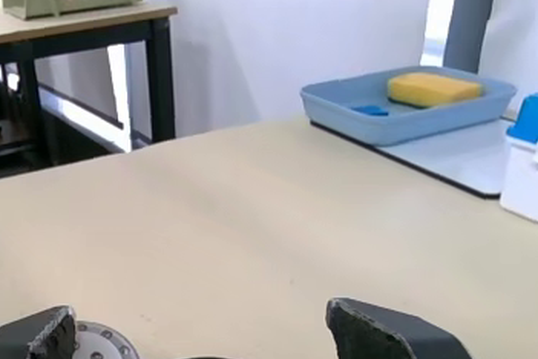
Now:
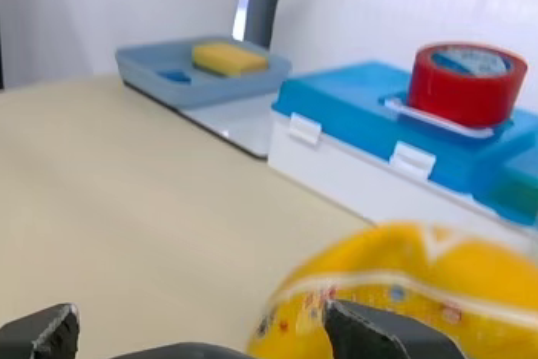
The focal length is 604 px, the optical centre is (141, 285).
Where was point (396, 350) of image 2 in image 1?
on the gripper
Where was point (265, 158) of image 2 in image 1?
[497, 197]
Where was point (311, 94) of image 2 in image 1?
out of view
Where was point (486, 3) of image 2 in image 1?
out of view
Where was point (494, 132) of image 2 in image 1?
out of view
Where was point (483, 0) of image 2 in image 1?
out of view
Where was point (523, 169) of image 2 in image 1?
out of view
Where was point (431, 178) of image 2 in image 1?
out of view
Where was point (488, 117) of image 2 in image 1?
out of view
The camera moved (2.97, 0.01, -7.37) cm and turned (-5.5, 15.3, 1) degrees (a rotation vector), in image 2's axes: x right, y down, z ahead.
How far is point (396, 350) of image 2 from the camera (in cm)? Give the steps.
In image 1: it moves with the camera, so can't triangulate
Depth by eye ≈ 7.4 cm
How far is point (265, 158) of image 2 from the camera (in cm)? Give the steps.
In image 1: (497, 197)
Lens distortion: small
Corrected for the turn = (497, 197) rotated by (5.5, -15.3, -1) degrees = (308, 145)
Shift in x = 308 - 265 = 43 px
Pixels from centre = 308 - 141 = 167 px
Depth = (focal length * move right - pixels from centre * move ahead) / shift = (604 * 2.97 - 167 * (-7.37)) / 43 = (1793.88 - (-1230.79)) / 43 = 3024.67 / 43 = 70.3 cm
